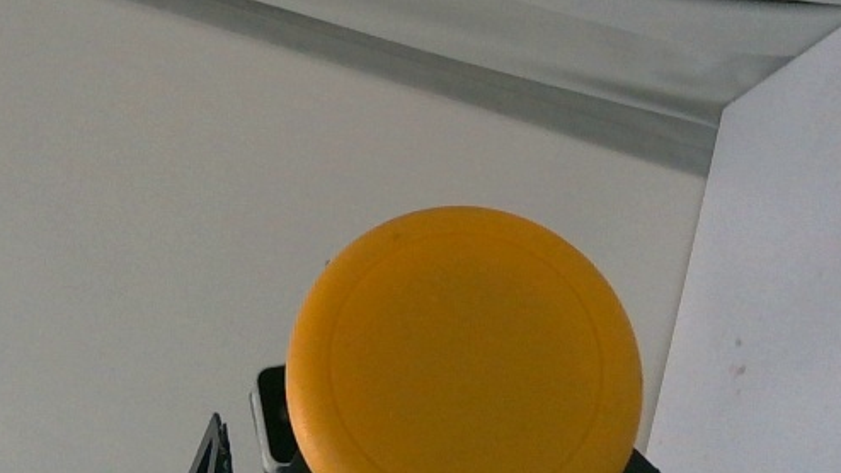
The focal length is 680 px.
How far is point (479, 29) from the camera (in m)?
0.761
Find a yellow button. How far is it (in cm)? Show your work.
Position in the image: (465, 376)
Edges: (288, 384), (640, 384)
Size in pixels = 640 − 288 = 352 px
True size ≈ 3.7 cm
Depth = focal length × true size / size in pixels = 680 × 3.7 / 352 = 7.1 cm
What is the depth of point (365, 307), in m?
0.071
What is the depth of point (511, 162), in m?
0.824
